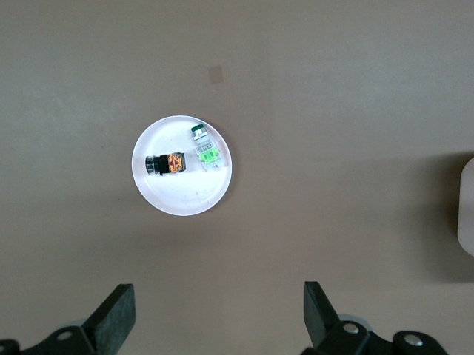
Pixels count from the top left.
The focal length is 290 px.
need width of the pink plate @ x=181, y=203
I need it in millimeters. Just the number. 187
What's the depth of the pink plate @ x=181, y=203 in this frame, in millimeters? Just the number. 553
Where along the depth axis is the orange switch @ x=168, y=163, counting from the camera, in millimeters? Just the number. 514
